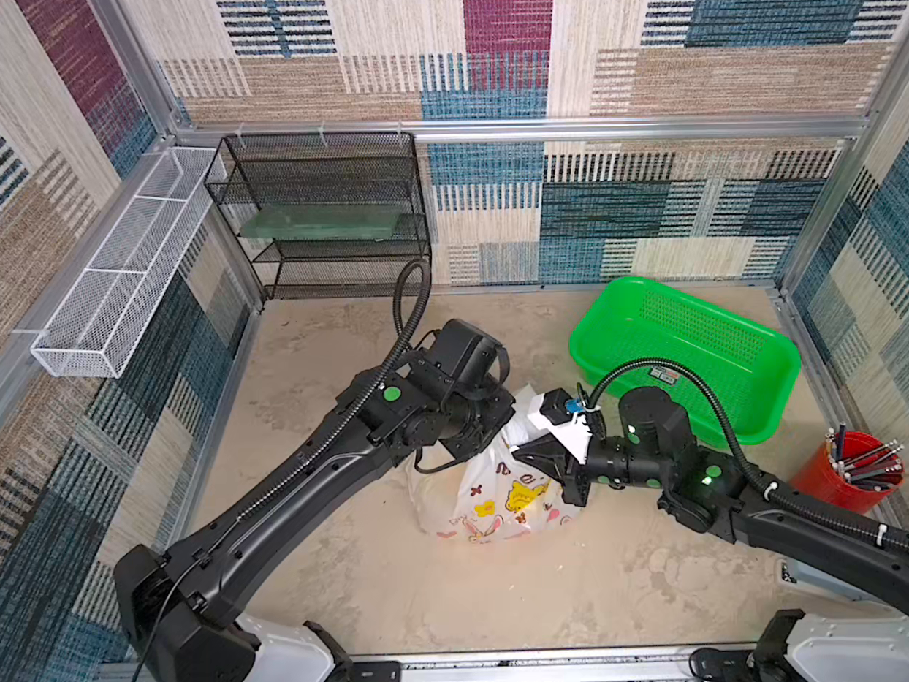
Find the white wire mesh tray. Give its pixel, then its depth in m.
(96, 332), 0.714 m
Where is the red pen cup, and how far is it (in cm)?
(857, 469), 83.8 cm
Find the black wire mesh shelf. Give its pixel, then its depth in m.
(323, 213), 1.091 m
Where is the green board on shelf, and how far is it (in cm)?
(297, 221), 100.1 cm
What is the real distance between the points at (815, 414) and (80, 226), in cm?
123.1
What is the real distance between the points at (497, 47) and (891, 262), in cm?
75.0
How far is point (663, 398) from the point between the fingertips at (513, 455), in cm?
22.3
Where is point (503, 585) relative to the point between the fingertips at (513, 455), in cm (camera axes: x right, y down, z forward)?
-1.3, 22.2, 11.4
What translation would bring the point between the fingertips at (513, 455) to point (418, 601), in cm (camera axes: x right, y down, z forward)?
-14.0, 24.0, 10.1
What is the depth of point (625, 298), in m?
1.12
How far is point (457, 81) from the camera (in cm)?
90.8
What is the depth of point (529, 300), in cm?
122.0
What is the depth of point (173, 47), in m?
0.85
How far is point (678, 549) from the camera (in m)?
0.88
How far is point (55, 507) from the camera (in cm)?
70.9
